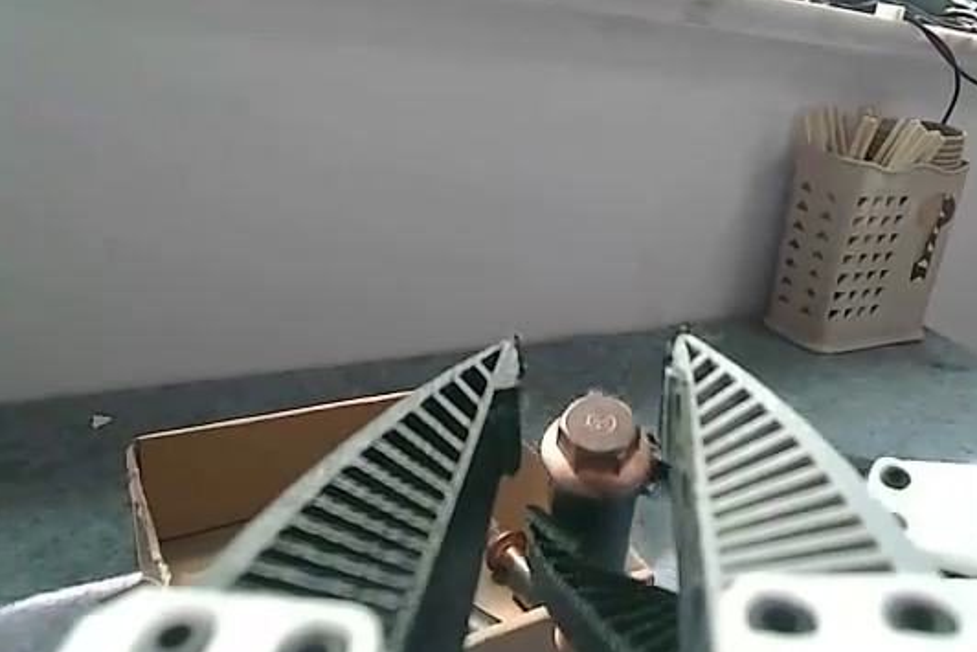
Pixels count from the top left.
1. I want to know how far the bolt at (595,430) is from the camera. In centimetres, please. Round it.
16 centimetres
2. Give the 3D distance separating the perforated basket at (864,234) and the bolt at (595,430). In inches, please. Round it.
21 inches
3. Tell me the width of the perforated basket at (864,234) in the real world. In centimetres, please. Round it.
14 centimetres
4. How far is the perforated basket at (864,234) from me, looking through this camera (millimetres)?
635 millimetres
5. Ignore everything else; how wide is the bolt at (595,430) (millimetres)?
15 millimetres
